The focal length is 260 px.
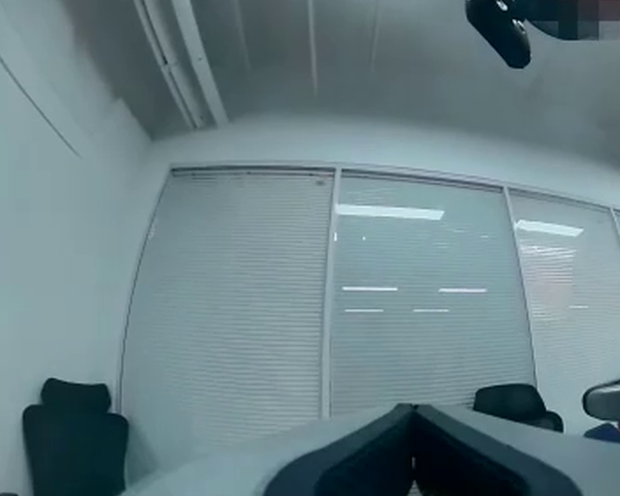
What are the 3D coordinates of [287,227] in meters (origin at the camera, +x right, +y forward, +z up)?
(-0.120, 1.510, 0.110)

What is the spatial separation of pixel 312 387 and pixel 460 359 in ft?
2.40

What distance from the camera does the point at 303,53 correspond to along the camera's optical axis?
6.623ft

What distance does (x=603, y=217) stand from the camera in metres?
1.25

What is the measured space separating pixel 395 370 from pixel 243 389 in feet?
2.36

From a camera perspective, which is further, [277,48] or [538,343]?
[277,48]

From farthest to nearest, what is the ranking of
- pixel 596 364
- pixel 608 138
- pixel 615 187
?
1. pixel 608 138
2. pixel 615 187
3. pixel 596 364

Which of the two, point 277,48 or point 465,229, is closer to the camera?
point 465,229

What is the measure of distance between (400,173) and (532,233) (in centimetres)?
94.5

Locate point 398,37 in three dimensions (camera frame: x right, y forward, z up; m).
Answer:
(0.545, 1.707, 1.630)

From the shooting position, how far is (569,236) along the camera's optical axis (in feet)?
4.06

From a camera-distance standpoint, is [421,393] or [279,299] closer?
[421,393]

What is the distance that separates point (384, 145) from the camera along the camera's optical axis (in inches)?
65.72

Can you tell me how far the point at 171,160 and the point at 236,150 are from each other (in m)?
0.47

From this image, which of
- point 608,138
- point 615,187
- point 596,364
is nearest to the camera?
point 596,364

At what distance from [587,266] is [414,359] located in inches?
55.23

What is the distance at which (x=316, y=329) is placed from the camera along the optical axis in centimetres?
125.8

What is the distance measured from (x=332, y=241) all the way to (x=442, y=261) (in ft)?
2.00

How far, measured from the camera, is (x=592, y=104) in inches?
56.60

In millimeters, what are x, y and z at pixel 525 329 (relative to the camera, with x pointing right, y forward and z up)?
(1133, 1063, -437)

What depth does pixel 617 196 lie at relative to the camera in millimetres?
1300

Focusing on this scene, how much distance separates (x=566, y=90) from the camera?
148.3cm

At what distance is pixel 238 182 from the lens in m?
1.69
